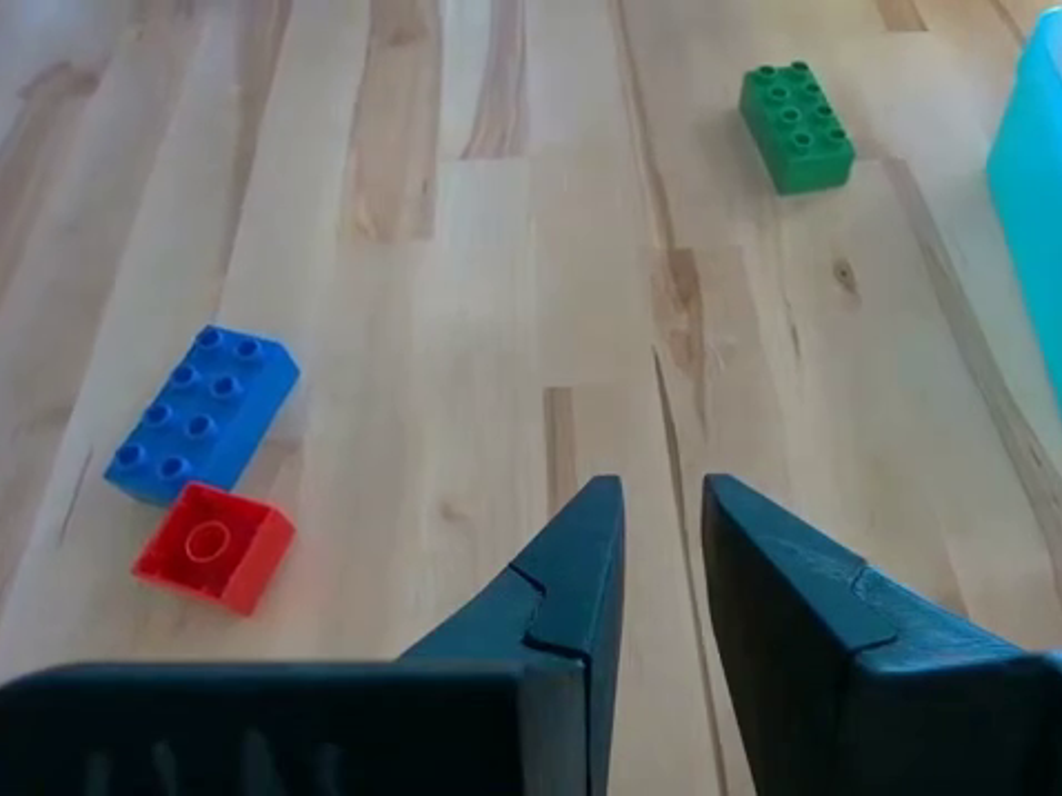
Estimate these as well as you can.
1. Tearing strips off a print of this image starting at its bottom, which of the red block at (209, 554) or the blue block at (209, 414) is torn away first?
the red block
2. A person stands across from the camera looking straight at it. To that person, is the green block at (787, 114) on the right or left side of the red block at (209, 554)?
left
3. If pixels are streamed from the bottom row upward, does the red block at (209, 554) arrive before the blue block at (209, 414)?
yes
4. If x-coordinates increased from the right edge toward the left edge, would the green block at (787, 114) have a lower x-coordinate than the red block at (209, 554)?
yes
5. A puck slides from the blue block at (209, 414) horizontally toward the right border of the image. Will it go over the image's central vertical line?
yes
